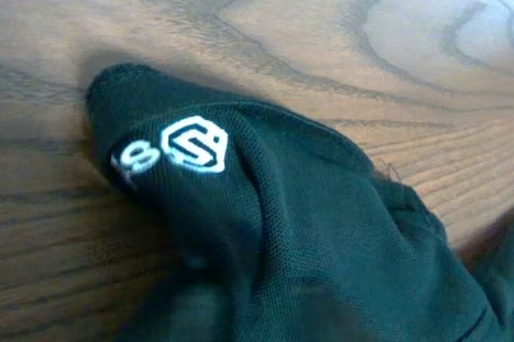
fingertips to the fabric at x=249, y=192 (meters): 0.03
